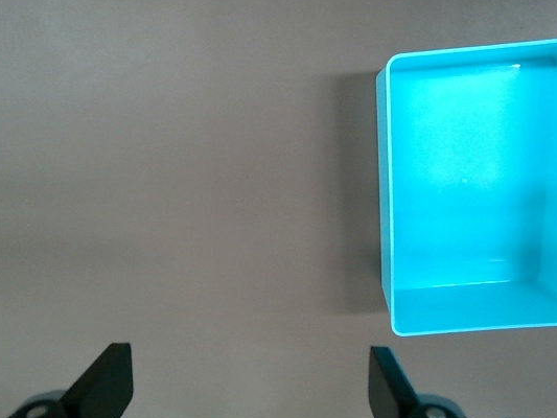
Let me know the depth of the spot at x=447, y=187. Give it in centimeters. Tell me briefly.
The range from the camera to the spot at x=447, y=187 is 53.7 centimeters.
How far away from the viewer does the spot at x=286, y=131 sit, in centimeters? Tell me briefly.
Relative to the camera, the spot at x=286, y=131 sits at a depth of 52.4 centimeters.
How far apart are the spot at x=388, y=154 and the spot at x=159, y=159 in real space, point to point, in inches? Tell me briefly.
The spot at x=159, y=159 lies at a distance from the spot at x=388, y=154 of about 11.7 inches.
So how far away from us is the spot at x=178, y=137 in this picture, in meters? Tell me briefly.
The range from the camera to the spot at x=178, y=137 is 0.530 meters.
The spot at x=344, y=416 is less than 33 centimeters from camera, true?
no
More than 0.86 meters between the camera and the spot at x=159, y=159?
no
